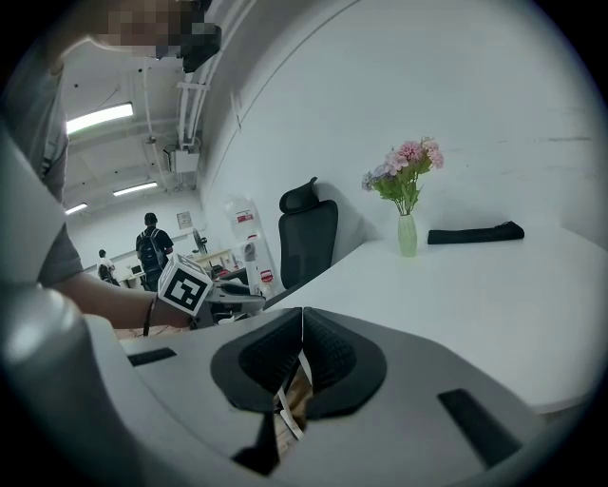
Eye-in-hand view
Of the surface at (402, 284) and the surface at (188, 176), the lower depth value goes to the surface at (402, 284).
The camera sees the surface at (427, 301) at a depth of 0.199 m.
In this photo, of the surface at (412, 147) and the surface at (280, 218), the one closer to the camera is the surface at (412, 147).
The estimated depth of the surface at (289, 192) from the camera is 0.907 m.
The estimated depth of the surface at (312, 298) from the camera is 0.325 m.
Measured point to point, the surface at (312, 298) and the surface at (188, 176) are 4.940 m apart.
